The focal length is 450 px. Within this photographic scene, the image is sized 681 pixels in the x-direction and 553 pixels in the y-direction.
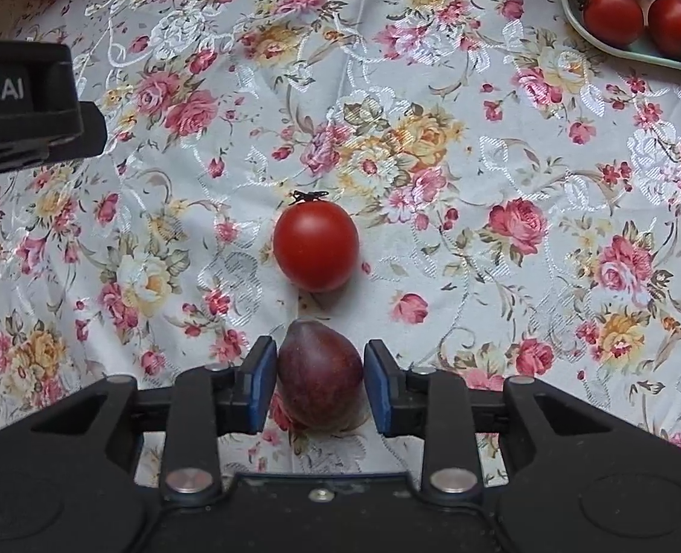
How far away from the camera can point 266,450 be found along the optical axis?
0.183 m

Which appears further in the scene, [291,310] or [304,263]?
[291,310]

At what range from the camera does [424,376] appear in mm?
101

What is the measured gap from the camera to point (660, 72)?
17.7 cm

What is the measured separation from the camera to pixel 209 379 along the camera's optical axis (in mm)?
92

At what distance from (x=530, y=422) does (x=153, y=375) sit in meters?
0.171

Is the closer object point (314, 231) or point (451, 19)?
point (314, 231)

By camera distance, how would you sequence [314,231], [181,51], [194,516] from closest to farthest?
1. [194,516]
2. [314,231]
3. [181,51]

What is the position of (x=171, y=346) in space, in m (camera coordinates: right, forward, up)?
(-0.077, 0.194, -0.033)

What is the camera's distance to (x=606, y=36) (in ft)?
0.556

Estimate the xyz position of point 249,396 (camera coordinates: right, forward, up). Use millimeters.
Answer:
(-20, 98, -27)

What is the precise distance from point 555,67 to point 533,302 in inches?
4.55

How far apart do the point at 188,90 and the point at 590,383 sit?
238 millimetres

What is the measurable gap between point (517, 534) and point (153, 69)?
0.260 m

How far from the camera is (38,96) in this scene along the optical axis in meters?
0.062

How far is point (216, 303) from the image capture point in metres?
0.194

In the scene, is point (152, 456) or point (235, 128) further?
point (235, 128)

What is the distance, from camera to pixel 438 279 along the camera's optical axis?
182mm

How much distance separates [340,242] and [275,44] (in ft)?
0.386

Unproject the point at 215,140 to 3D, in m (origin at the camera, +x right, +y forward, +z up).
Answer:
(-0.061, 0.206, 0.066)

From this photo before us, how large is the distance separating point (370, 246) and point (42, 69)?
14.5 centimetres

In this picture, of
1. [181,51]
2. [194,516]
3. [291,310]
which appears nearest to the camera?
[194,516]

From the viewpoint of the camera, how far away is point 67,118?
6.7 centimetres
